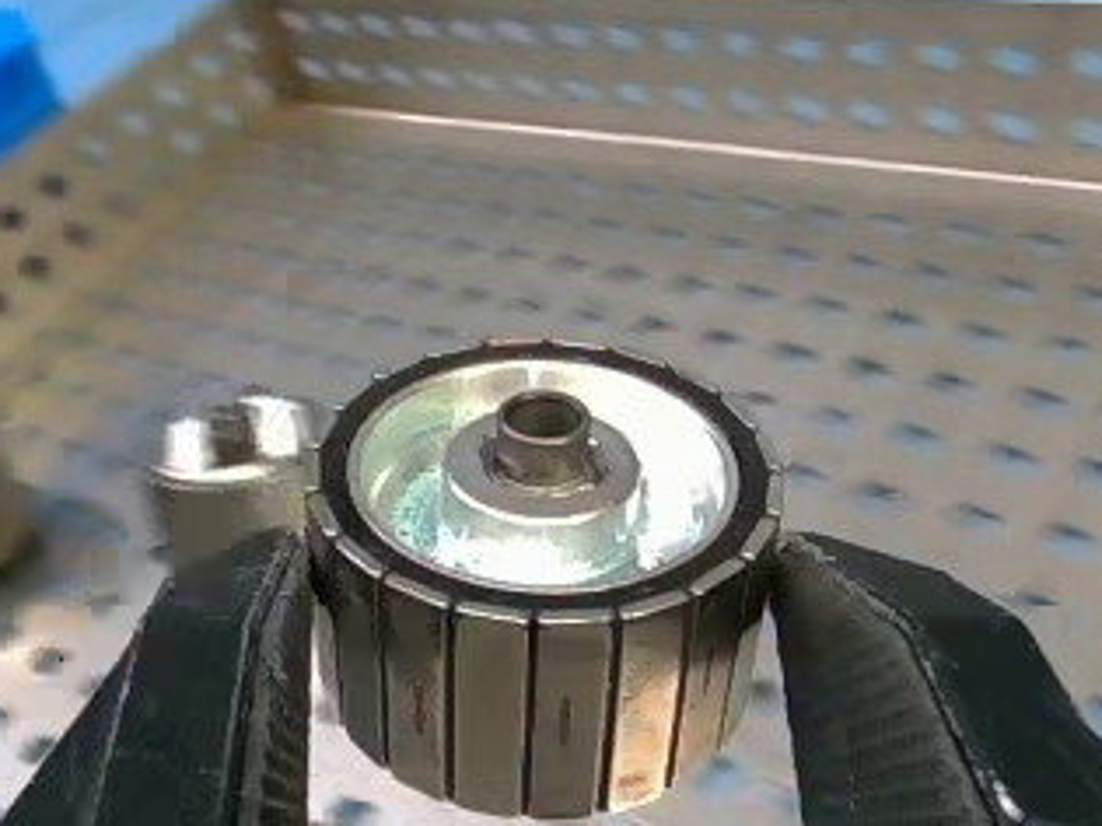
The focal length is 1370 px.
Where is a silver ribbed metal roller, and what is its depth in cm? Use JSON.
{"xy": [544, 523], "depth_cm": 10.0}
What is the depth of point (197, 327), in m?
0.31
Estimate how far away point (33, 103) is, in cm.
33.9
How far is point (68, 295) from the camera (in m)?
0.34
